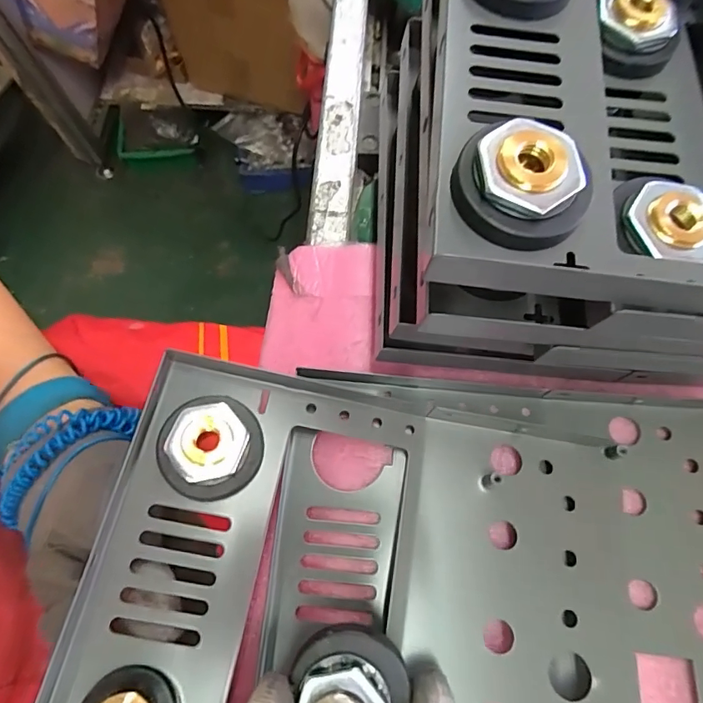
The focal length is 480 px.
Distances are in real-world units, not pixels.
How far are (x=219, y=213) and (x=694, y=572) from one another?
1177mm

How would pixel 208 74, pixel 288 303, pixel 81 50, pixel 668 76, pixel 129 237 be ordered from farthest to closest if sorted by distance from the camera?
pixel 129 237 > pixel 208 74 > pixel 81 50 > pixel 288 303 > pixel 668 76

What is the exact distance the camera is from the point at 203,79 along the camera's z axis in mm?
1085

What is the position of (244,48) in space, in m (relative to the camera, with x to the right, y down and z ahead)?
(-0.221, -0.628, 0.980)

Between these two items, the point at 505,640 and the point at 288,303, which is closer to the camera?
the point at 505,640

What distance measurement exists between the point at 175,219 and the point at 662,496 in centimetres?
122.1

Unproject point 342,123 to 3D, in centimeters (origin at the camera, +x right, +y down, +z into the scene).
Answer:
(-0.5, -13.1, 27.3)

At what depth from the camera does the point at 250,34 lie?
94.5 cm

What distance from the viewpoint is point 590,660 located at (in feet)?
0.56

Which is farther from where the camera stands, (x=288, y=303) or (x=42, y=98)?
(x=42, y=98)

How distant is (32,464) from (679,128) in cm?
31.2

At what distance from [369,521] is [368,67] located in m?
0.31

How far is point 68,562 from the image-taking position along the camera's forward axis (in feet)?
0.69

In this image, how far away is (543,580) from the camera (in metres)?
0.18

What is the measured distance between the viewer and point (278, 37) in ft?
3.02

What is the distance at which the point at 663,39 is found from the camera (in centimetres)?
16.3

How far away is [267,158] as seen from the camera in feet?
3.62

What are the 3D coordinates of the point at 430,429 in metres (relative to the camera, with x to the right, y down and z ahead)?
(0.033, 0.033, 0.202)

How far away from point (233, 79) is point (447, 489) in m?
1.14

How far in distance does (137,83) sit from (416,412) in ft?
4.11

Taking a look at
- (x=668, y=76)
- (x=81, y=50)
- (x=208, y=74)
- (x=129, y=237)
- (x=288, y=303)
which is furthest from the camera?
(x=129, y=237)

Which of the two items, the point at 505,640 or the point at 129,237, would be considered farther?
the point at 129,237

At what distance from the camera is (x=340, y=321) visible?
0.740ft
